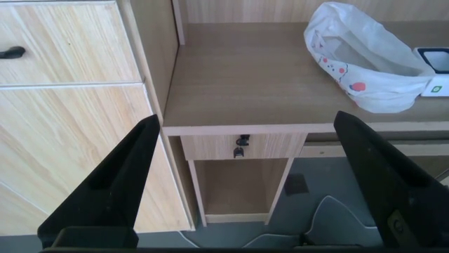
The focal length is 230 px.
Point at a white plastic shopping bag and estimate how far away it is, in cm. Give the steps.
Location: (372, 63)
Endpoints: (311, 18), (414, 101)
Span in the image = √((414 - 311)² + (101 - 18)²) = 132 px
Real span ≈ 33.0 cm
Depth = focal length · real span / span in the image = 230 · 33.0 / 132 = 57.5 cm
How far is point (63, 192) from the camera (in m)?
0.697
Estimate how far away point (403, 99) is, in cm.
48.9
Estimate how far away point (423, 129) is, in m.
0.509
